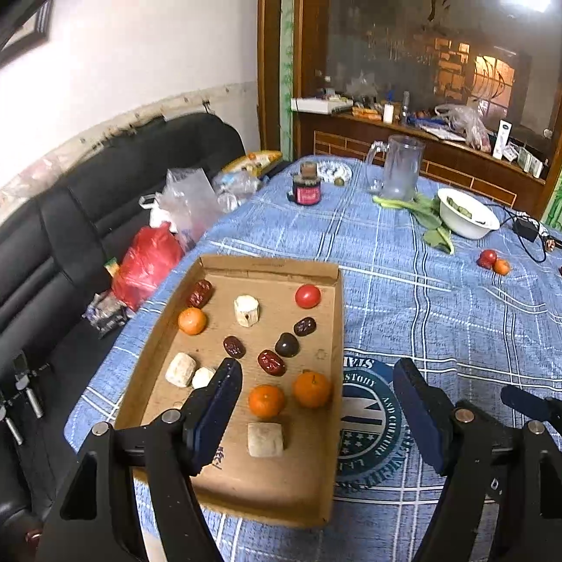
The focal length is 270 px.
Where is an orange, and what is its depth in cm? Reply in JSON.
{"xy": [310, 387], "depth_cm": 23.6}
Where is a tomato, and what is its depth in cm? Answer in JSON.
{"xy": [308, 295], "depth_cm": 32.4}
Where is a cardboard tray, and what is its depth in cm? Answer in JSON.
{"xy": [288, 488], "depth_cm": 18.8}
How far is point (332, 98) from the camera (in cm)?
102.1
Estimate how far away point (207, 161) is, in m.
1.07
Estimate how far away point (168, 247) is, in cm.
69.7
